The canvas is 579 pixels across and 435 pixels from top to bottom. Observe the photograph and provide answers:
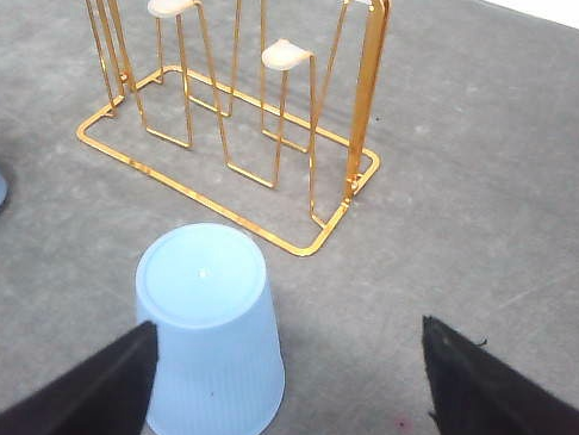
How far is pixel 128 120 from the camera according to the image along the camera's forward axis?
46.6cm

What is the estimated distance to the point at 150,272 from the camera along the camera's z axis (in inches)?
9.46

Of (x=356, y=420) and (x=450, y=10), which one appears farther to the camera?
(x=450, y=10)

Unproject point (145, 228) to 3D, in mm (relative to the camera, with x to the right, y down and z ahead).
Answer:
(-104, 8, 389)

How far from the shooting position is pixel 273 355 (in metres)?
0.280

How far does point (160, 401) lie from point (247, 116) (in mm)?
281

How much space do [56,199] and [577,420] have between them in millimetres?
389

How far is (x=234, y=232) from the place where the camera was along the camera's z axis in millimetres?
255

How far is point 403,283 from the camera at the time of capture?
1.221 feet

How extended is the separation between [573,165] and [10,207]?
454 millimetres

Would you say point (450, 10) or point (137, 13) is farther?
point (450, 10)

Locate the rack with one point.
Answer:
(369, 67)

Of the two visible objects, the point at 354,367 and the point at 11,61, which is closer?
the point at 354,367

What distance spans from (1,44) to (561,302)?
544 mm

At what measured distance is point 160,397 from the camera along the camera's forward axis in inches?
10.51

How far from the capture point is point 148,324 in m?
0.127

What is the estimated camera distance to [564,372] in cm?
33.5

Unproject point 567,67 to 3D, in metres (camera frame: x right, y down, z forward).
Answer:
(0.292, -0.158, 0.566)
